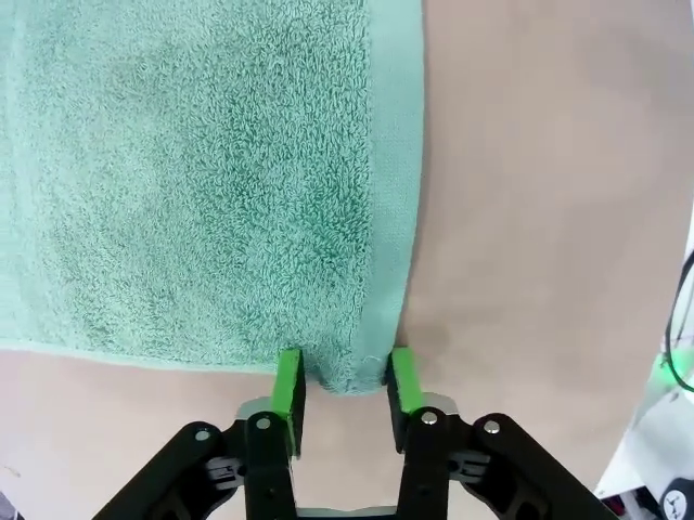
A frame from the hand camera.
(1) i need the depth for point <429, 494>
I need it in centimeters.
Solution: about 7.8 cm
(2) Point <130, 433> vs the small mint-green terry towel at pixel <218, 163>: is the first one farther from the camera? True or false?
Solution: true
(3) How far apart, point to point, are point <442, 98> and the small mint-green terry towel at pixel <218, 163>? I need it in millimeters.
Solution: about 78 mm
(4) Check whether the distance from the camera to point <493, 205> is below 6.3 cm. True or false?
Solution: false
